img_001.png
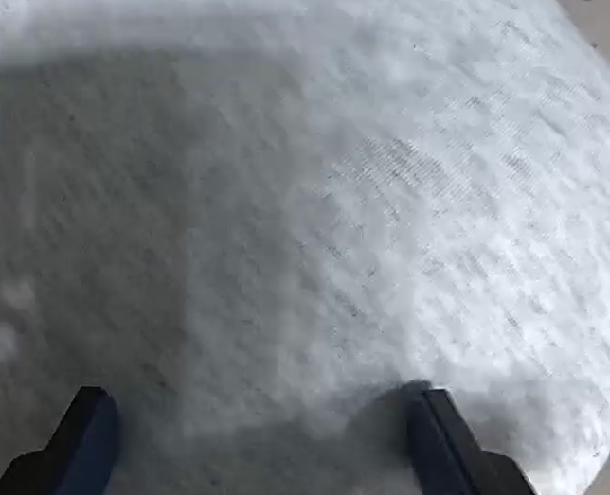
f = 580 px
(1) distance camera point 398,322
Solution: 0.12 meters
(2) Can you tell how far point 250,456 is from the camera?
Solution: 0.12 meters
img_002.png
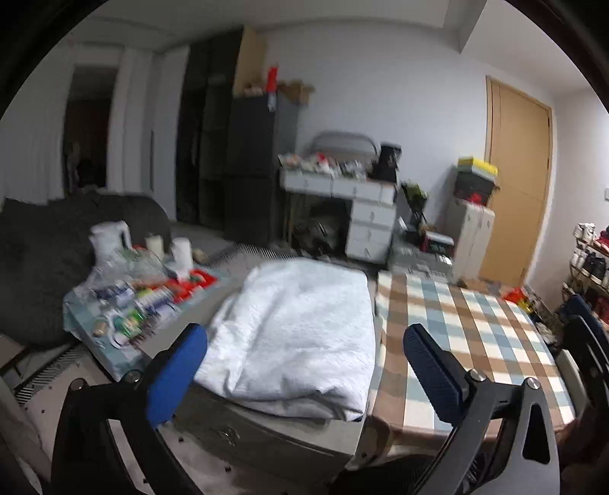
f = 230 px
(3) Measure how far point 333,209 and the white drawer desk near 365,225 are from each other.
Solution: 0.44 meters
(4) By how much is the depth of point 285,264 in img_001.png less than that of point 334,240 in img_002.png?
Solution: 1.73 meters
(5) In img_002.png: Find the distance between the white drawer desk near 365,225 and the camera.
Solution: 1.66 meters
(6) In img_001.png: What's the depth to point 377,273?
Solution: 0.13 meters
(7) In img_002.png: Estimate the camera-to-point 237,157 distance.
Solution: 1.82 meters
